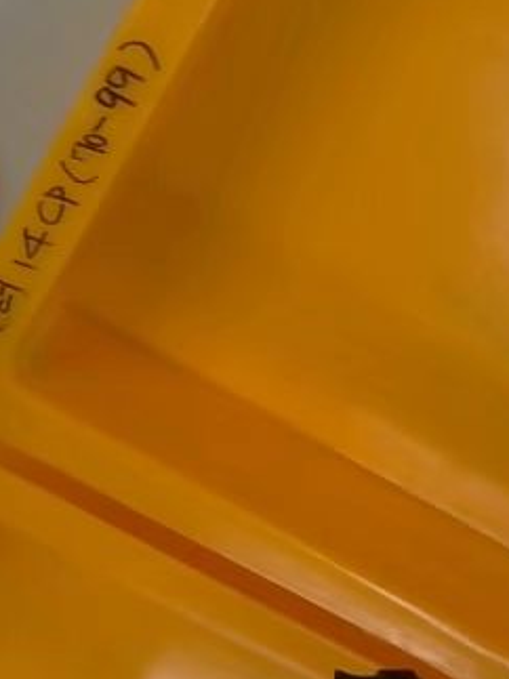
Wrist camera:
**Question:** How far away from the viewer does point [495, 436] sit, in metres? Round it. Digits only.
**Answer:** 0.29

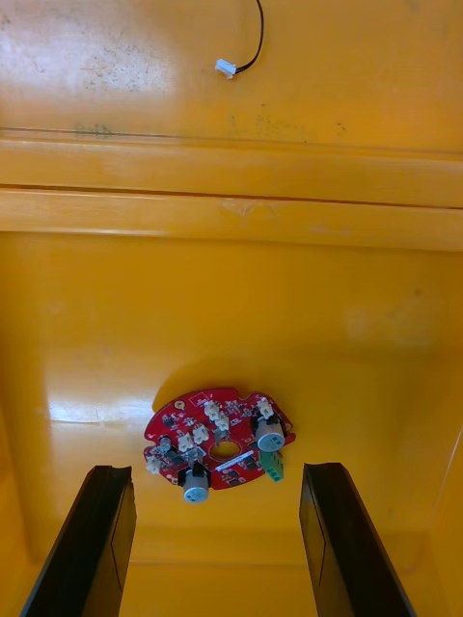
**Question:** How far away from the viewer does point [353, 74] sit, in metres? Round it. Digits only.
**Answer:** 0.17

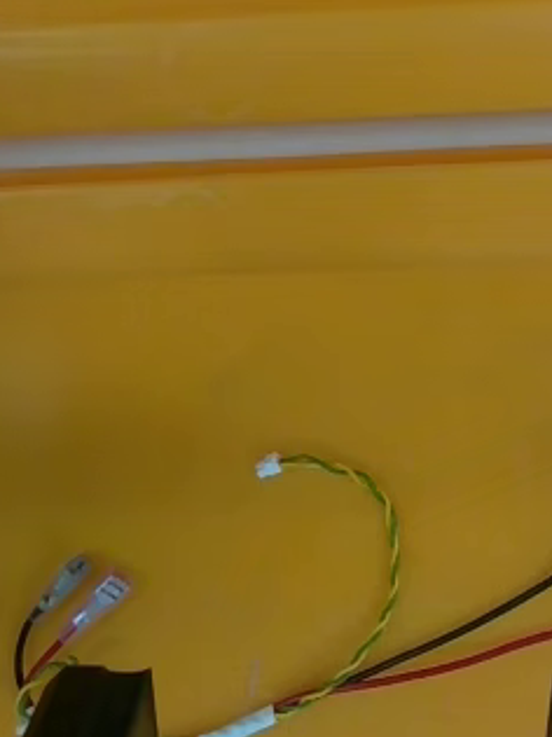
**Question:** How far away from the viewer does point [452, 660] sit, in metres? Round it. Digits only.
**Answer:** 0.24

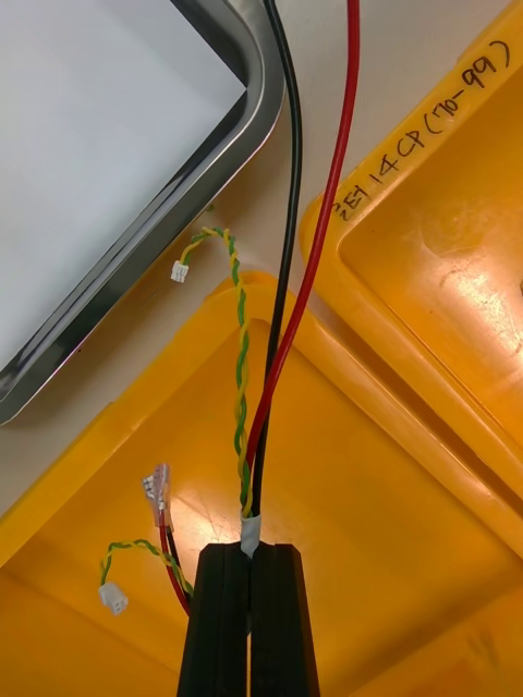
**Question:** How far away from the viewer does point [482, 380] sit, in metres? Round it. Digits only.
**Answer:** 0.26

